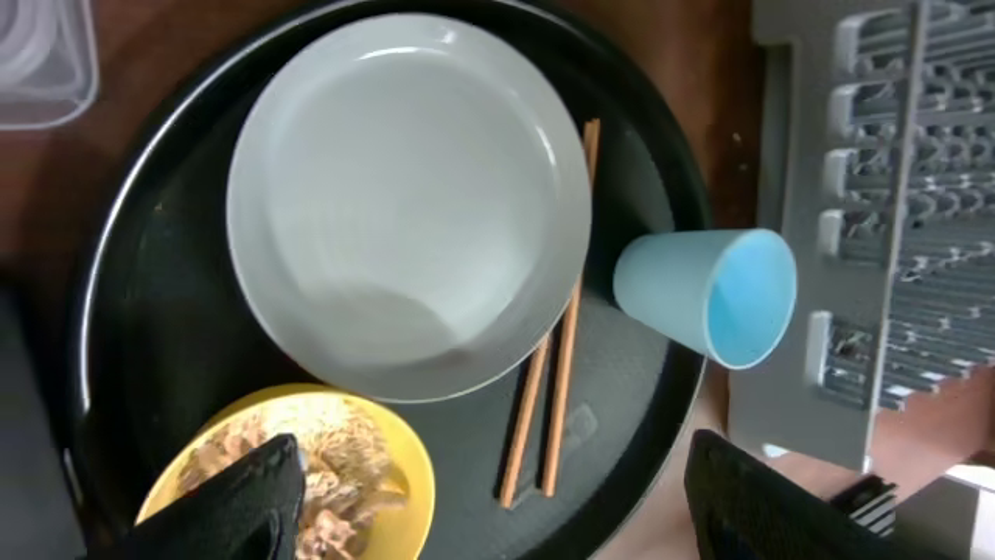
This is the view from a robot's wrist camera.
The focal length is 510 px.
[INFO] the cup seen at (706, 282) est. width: 3 inches.
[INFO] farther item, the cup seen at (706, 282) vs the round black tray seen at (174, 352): The cup.
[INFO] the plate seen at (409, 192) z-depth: 10 inches.
